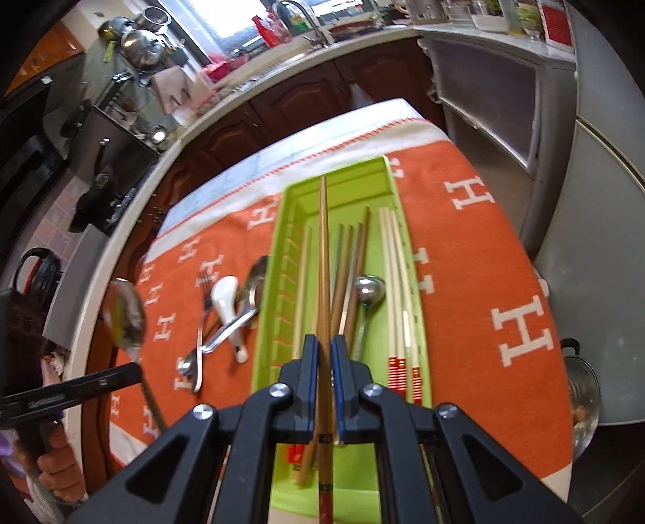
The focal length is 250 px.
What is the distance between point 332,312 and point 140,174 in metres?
1.153

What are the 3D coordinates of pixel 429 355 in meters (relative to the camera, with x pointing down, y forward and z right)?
(0.057, 0.162, 0.077)

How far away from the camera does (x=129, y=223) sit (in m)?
0.546

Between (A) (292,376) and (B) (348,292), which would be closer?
(A) (292,376)

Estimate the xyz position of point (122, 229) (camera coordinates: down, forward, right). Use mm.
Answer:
(-139, 520, -573)

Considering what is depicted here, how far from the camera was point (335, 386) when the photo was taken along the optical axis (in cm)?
8.6

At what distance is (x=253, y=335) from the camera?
0.239 meters

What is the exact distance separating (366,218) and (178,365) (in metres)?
0.293

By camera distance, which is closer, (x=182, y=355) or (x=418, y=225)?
(x=418, y=225)

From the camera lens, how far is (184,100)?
88.8 centimetres

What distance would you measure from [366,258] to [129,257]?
0.679 m

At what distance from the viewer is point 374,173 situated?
239mm

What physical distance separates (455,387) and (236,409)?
0.144 metres

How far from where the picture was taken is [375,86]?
0.742 metres

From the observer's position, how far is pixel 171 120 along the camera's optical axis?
854 millimetres

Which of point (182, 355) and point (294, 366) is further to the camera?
point (182, 355)

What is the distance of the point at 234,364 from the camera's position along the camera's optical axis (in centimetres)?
23.3
